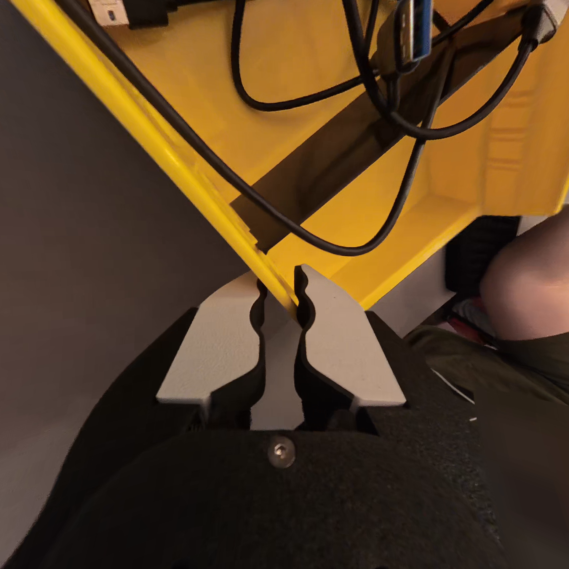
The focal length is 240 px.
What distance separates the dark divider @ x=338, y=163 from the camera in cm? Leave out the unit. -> 13.5
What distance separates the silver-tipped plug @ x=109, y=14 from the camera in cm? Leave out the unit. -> 9.7
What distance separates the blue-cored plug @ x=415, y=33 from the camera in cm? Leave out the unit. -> 7.6
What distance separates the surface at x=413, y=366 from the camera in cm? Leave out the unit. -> 7.3
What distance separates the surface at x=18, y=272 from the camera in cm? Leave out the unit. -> 14.1
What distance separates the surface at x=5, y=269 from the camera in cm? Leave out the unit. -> 13.8
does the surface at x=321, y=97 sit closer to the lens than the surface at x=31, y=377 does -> Yes
